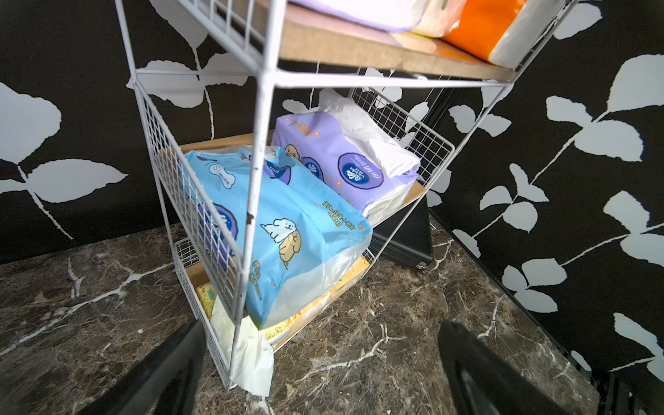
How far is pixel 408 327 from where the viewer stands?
18.64 inches

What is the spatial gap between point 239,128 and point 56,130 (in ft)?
0.774

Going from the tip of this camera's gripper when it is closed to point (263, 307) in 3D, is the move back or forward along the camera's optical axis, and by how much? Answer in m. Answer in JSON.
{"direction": "forward", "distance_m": 0.055}

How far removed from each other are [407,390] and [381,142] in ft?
1.330

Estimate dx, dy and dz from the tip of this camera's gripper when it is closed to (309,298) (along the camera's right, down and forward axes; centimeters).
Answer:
(-1.2, 1.2, 6.3)

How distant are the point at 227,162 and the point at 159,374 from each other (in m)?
0.145

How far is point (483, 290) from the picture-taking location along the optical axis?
606mm

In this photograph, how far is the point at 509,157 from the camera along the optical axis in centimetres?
63.8

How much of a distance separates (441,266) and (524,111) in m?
0.427

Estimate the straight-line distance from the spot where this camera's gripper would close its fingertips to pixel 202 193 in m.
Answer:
0.102

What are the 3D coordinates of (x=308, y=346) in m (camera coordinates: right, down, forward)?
(-0.029, 0.230, 0.394)

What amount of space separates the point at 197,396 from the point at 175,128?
0.370 metres

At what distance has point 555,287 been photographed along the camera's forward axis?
61.0cm

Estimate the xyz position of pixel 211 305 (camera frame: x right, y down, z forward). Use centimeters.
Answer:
(-16.2, 13.7, 32.9)

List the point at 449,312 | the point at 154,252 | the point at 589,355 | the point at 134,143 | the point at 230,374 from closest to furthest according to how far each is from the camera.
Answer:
1. the point at 230,374
2. the point at 134,143
3. the point at 154,252
4. the point at 449,312
5. the point at 589,355

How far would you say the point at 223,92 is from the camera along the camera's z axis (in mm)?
381

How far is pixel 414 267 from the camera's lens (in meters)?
0.561

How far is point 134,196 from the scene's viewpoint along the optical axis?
0.416 meters

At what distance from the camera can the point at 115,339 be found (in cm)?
32.4

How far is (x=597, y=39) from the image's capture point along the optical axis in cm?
48.0

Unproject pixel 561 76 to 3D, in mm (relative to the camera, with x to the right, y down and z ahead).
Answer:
(539, -267, 530)

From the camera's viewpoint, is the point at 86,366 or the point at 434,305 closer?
the point at 86,366

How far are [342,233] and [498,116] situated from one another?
0.693 meters

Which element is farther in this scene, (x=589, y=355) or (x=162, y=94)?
(x=589, y=355)

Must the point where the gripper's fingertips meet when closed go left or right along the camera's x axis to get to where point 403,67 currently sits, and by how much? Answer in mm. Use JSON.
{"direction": "right", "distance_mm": 35}

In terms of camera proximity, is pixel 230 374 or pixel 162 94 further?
pixel 162 94

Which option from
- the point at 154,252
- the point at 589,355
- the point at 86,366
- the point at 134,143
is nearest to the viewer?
the point at 86,366
